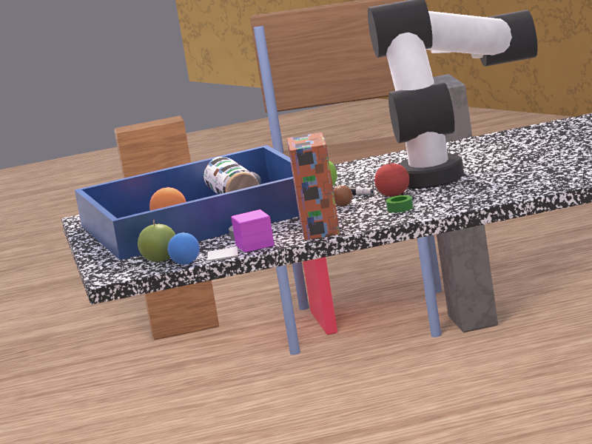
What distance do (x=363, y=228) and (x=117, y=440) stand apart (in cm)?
167.4

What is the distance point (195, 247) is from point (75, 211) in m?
3.876

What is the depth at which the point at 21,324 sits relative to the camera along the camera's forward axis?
657.9 centimetres

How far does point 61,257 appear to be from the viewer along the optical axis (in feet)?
23.690

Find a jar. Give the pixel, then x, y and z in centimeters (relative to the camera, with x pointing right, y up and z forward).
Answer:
[227,176], at (-13.1, 8.7, 424.1)

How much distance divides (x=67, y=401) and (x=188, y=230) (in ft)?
6.068

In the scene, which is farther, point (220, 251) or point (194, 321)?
point (194, 321)

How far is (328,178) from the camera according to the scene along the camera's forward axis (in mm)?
3979

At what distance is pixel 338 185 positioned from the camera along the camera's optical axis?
14.251ft

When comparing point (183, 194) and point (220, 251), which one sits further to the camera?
point (183, 194)

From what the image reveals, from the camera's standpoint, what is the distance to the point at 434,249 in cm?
621.9

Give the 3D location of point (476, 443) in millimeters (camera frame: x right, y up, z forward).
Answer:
(417, -511, 5119)

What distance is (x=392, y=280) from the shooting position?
642.5 centimetres

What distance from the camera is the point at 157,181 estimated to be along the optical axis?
436.7cm

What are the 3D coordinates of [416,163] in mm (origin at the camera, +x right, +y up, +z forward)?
(231, 111, 4239)

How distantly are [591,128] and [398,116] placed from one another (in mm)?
487

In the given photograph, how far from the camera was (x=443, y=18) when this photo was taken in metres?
4.367

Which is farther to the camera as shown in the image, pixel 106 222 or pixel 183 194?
pixel 183 194
